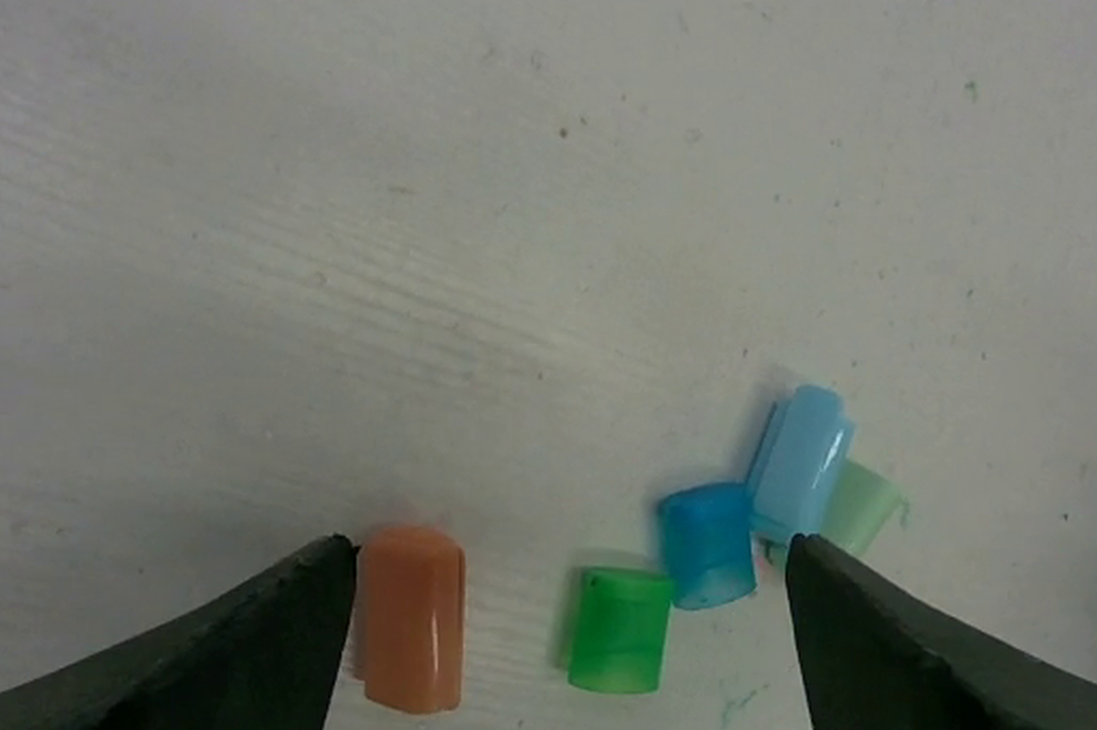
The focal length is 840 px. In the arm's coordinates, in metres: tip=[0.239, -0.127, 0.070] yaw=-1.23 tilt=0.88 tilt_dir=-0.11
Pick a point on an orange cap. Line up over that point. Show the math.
Orange cap: at (408, 562)
Going straight down, the gripper lands at: (465, 498)
Gap right in the image ≈ -0.019 m
Gap up in the image ≈ -0.010 m
Image right, in the arm's axes = (cos(yaw), sin(yaw)) = (cos(-1.23), sin(-1.23)) = (0.334, -0.942)
Image up, in the arm's axes = (-sin(yaw), cos(yaw)) = (0.942, 0.334)
Move = gap right × image right + gap up × image up = -0.019 × (0.334, -0.942) + (-0.010) × (0.942, 0.334) = (-0.016, 0.015) m
Goal = tip + move = (0.239, -0.127) + (-0.016, 0.015) = (0.223, -0.112) m
Distance to move = √((-0.016)² + 0.015²) = 0.022 m
Already lined up (within 0.02 m)? 0.022 ≥ 0.02, so no
